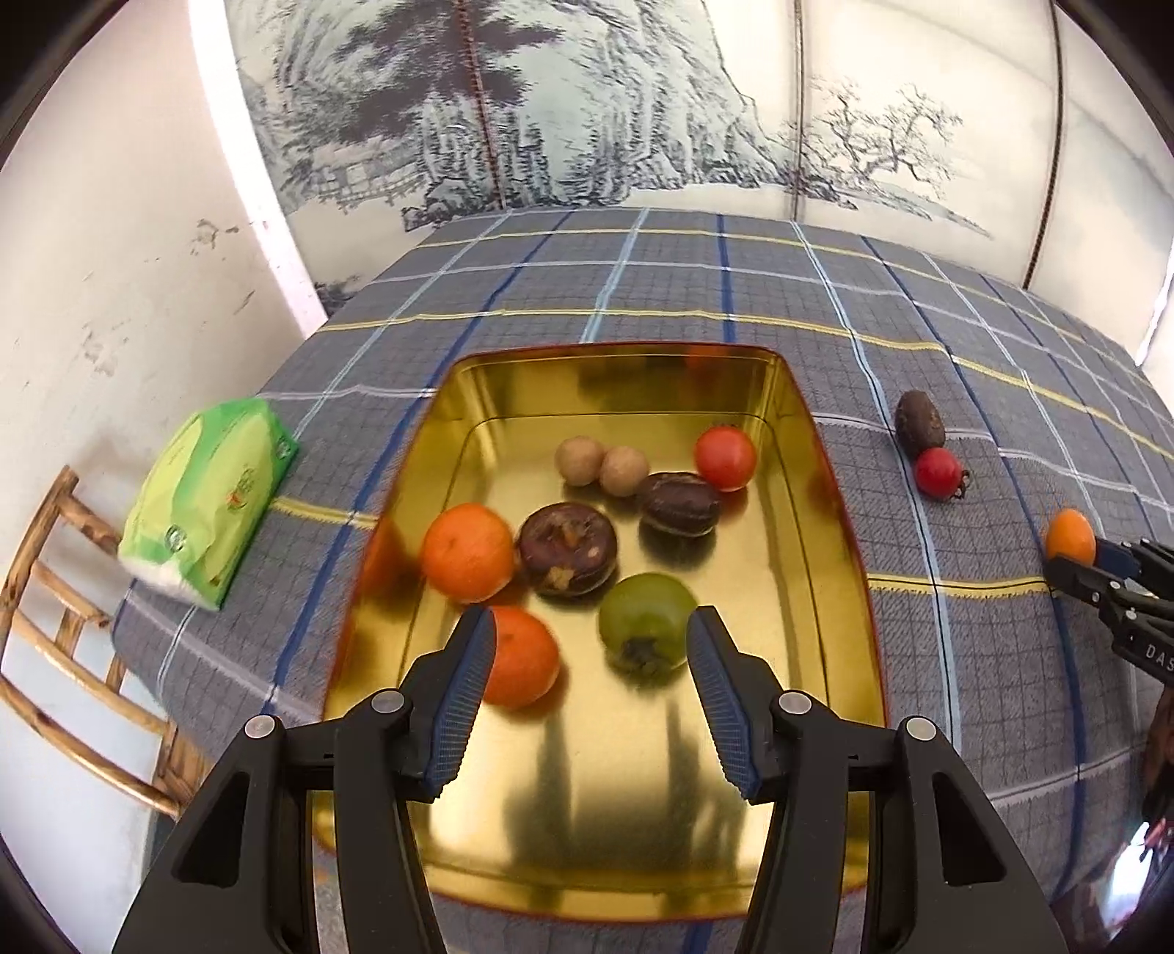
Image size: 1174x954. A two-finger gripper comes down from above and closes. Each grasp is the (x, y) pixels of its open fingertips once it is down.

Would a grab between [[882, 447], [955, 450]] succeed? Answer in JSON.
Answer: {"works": true}

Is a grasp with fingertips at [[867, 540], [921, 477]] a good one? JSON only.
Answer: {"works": false, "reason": "finger_hits_object"}

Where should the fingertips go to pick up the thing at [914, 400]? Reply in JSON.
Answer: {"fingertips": [[900, 481], [949, 437]]}

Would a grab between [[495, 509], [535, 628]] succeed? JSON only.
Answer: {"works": true}

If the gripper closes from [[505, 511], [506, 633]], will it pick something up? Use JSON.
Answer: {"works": true}

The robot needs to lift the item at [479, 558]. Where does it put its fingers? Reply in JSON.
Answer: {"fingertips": [[522, 513], [529, 621]]}

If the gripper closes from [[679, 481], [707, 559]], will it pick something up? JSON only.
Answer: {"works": true}

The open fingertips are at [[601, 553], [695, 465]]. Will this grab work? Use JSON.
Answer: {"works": false, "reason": "blocked"}

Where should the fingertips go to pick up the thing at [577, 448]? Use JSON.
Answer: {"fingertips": [[661, 557], [668, 470]]}

